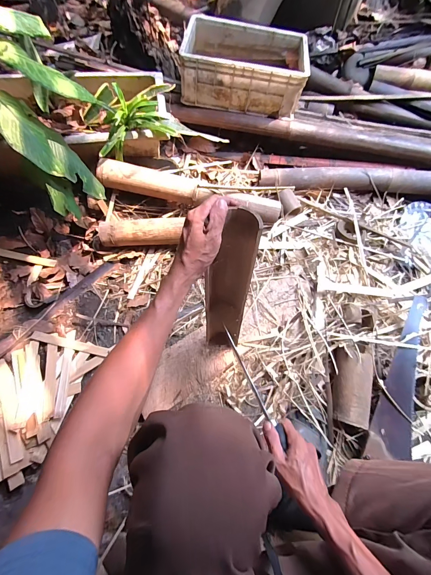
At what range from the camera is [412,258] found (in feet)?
2.83

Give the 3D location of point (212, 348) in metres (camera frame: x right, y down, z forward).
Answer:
(-0.008, 0.151, 0.703)

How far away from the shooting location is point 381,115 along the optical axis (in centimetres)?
107.5

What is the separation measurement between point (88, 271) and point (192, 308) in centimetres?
34.3

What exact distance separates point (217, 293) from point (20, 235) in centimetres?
75.4

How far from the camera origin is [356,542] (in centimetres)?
36.9

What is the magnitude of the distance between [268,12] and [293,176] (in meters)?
0.67

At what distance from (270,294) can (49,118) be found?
826 mm

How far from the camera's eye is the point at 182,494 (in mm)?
182

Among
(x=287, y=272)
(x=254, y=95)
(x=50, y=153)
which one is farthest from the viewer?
(x=254, y=95)

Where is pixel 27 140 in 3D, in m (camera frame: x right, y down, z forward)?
(-0.410, -0.320, 0.617)

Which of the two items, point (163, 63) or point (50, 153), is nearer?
point (50, 153)

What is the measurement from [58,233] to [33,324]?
32.6cm

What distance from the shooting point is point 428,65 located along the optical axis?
1.06m

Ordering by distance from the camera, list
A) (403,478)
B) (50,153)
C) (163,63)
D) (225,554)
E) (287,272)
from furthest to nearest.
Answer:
(163,63)
(287,272)
(50,153)
(403,478)
(225,554)

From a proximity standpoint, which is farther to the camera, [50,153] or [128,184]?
[128,184]

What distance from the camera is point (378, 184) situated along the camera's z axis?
37.09 inches

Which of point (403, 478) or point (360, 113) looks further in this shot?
point (360, 113)

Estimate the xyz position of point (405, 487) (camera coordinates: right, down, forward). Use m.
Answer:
(0.289, 0.305, 0.430)

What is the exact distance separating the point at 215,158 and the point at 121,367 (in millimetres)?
916

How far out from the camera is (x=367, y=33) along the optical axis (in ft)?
3.74

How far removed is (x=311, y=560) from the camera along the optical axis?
1.401ft

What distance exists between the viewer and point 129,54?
1107mm
